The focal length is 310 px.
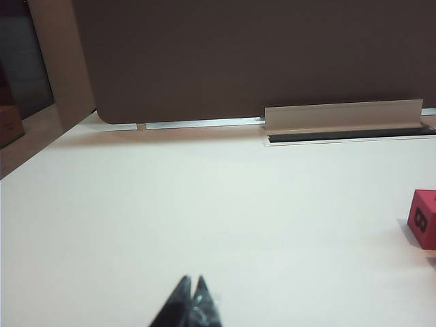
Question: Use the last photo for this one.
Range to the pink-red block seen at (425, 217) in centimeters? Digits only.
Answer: 34.5

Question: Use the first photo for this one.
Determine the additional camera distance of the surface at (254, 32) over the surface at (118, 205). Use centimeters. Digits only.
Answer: 21.3

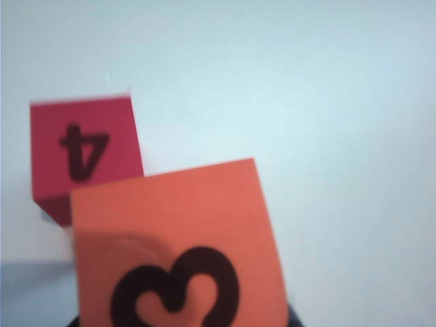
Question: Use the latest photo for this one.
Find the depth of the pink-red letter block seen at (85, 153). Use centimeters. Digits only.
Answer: 15.2

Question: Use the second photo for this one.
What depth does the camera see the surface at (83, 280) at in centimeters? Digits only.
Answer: 7.5

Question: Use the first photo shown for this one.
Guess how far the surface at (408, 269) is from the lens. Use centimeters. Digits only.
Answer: 32.4

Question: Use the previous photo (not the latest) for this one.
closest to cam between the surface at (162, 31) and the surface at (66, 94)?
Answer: surface at (162, 31)

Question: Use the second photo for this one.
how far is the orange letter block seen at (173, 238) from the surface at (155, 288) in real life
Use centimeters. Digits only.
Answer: 1.3

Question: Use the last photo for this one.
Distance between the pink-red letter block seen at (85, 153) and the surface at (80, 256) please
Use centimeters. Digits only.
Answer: 8.7

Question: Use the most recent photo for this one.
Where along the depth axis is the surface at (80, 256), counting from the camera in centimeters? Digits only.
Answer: 7.6

